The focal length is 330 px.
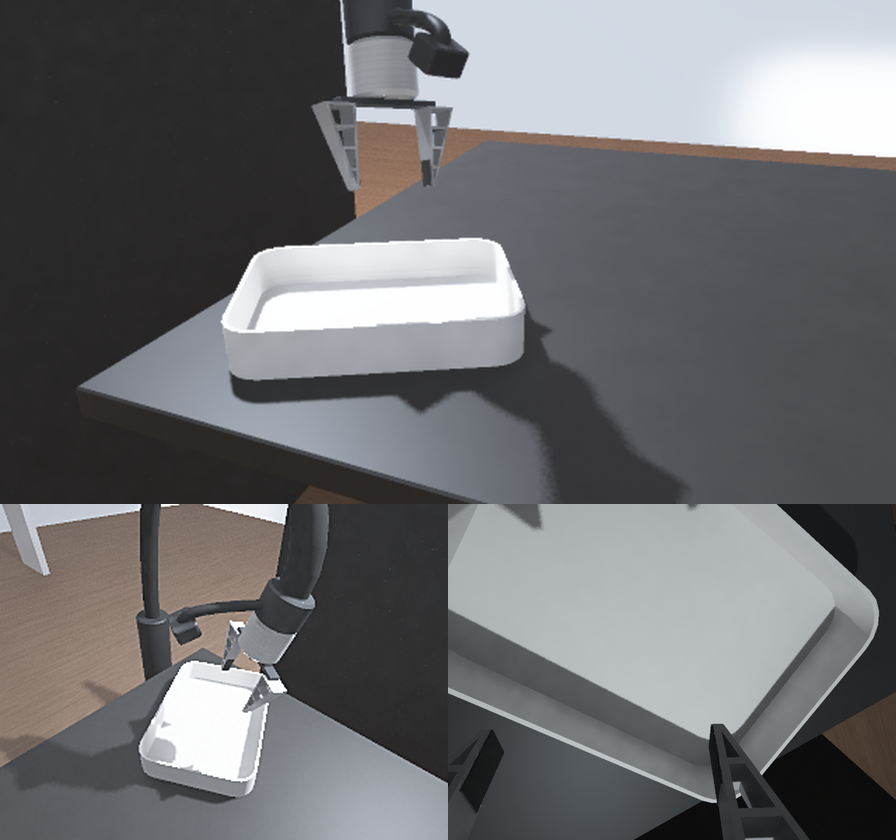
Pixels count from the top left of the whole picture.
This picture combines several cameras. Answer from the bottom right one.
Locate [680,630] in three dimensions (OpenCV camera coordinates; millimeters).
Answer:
(6, -31, 244)

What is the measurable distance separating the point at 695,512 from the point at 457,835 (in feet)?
0.686

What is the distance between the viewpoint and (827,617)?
0.862 feet

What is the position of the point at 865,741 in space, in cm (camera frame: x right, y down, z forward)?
(82.7, 29.7, 140.3)

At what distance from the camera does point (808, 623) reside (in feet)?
0.857

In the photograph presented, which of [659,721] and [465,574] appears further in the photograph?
[659,721]

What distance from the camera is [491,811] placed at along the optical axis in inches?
10.77

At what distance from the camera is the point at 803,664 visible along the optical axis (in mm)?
270

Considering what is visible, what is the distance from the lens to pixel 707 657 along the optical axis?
0.840 feet

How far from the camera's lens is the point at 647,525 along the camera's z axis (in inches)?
8.40

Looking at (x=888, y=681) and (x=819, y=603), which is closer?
(x=819, y=603)

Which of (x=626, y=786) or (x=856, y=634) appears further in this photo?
(x=626, y=786)

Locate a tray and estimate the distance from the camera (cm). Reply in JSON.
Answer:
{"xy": [650, 627], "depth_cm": 23.9}

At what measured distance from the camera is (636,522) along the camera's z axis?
211mm

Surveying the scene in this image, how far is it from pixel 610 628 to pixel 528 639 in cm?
5.5

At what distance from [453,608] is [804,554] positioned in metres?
0.231

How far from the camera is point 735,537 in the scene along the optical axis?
8.92 inches

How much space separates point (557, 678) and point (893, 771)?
1726mm
